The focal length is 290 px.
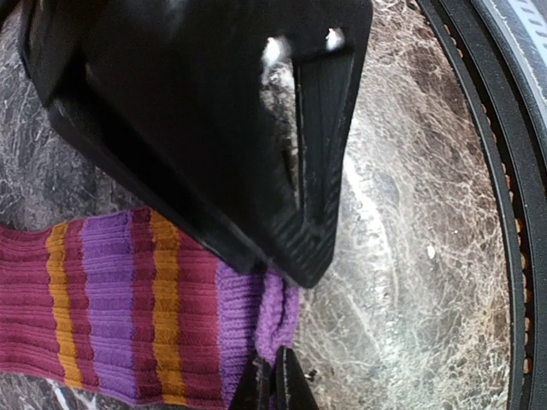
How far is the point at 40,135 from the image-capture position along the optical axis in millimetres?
119

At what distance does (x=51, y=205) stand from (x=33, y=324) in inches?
2.26

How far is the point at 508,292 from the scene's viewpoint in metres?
0.099

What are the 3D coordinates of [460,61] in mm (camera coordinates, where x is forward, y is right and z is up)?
(117, 101, 76)

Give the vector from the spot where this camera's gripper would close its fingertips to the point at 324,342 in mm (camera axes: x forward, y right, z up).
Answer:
(8, 19, 3)

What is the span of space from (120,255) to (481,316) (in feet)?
0.504

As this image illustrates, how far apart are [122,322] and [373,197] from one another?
4.29 inches

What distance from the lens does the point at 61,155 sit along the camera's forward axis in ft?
0.383

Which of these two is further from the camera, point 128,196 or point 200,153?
point 128,196

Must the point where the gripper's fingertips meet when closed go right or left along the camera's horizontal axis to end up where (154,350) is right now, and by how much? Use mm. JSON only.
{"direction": "left", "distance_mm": 45}

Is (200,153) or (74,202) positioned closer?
(200,153)

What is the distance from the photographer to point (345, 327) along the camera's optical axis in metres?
0.101

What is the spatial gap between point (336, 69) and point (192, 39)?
0.151ft

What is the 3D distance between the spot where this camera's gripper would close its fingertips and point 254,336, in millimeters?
12

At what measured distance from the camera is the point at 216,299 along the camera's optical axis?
9.8 cm

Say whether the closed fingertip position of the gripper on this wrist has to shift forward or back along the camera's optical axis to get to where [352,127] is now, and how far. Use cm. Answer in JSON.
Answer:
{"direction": "forward", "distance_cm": 2.0}

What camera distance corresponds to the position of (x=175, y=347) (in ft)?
0.316

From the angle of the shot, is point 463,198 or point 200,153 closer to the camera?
point 200,153

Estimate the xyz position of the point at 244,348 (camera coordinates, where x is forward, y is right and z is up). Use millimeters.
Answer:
(95, -8, -50)

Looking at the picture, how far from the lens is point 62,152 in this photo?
11.7 cm

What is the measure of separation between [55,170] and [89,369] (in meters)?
0.093

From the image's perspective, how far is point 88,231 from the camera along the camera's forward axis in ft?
0.341

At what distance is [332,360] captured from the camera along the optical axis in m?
0.100

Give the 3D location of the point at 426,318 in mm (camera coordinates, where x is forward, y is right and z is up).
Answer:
(100, 65, -45)

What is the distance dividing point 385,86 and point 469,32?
0.079 m
